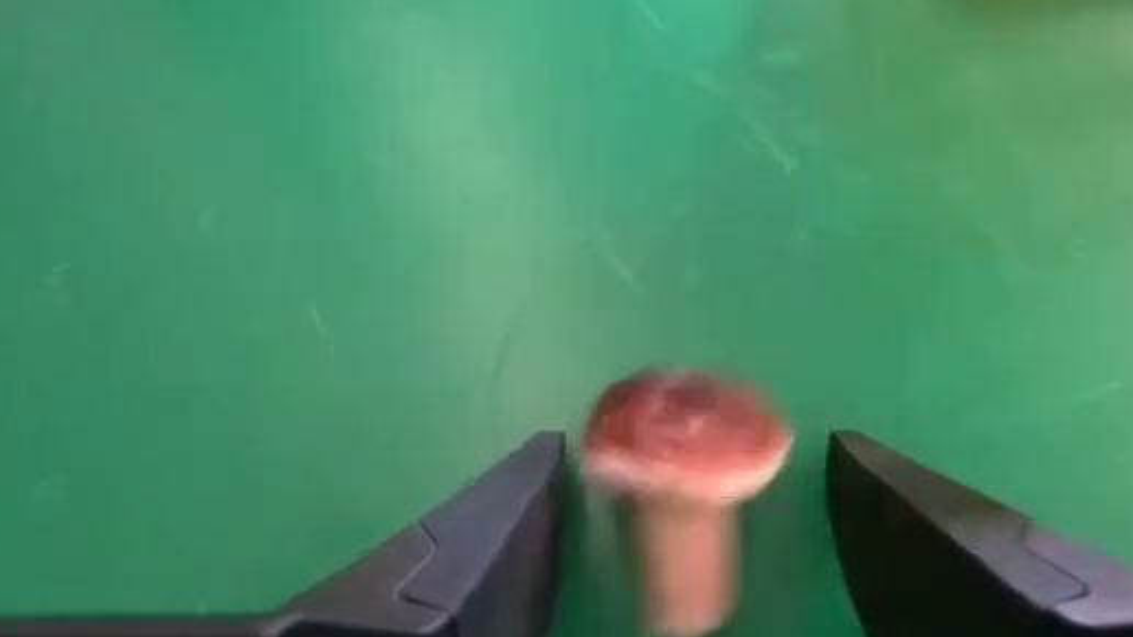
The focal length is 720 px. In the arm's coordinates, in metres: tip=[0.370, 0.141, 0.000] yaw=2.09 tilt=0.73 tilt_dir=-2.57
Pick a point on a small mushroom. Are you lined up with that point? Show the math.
Small mushroom: pixel (683, 486)
Where the gripper would land, going straight down: (714, 475)
Error right in the image ≈ -0.004 m
Error up in the image ≈ -0.003 m
Image right, in the arm's axes = (cos(yaw), sin(yaw)) = (cos(2.09), sin(2.09)) = (-0.496, 0.868)
Image up, in the arm's axes = (-sin(yaw), cos(yaw)) = (-0.868, -0.496)
Move = error right × image right + error up × image up = -0.004 × (-0.496, 0.868) + (-0.003) × (-0.868, -0.496) = (0.005, -0.002) m
Goal = tip + move = (0.370, 0.141) + (0.005, -0.002) = (0.375, 0.139) m
Distance to move = √(0.005² + (-0.002)²) = 0.005 m
Lined up (within 0.02 m)? 0.005 < 0.02, so yes
